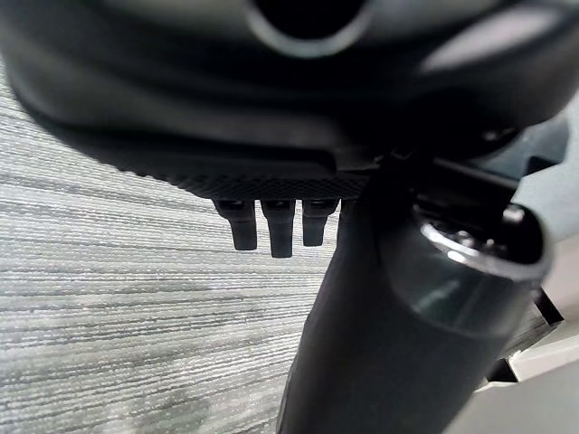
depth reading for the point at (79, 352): 18.9 centimeters.
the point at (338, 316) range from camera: 7.1 centimeters.
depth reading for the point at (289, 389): 9.9 centimeters.
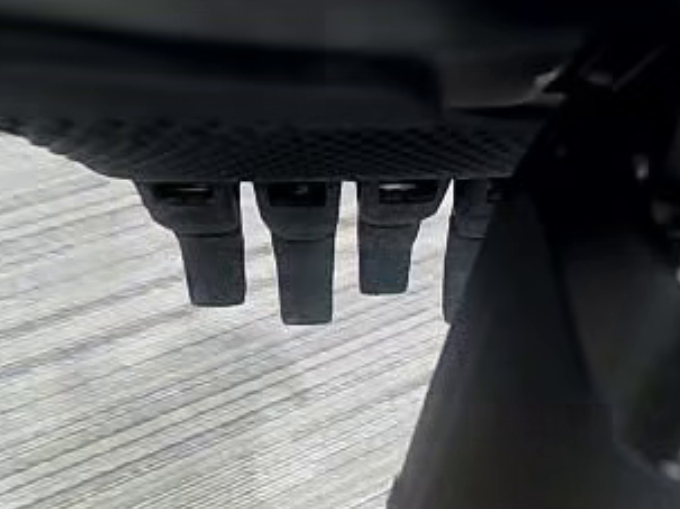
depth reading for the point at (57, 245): 55.7 centimeters.
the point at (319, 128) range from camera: 7.3 centimeters.
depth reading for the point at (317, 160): 8.2 centimeters.
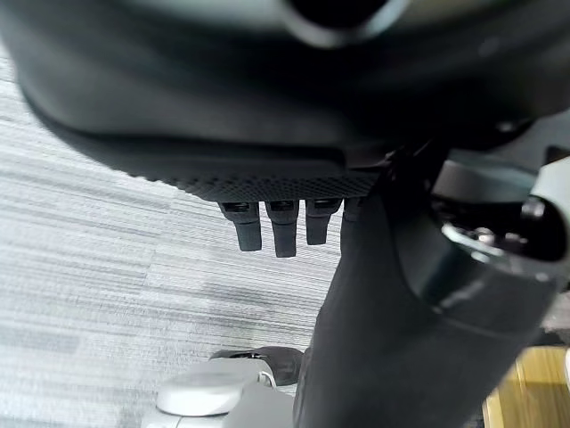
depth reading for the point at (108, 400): 46.2 centimeters.
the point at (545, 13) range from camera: 3.7 centimeters.
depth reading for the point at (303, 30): 4.2 centimeters.
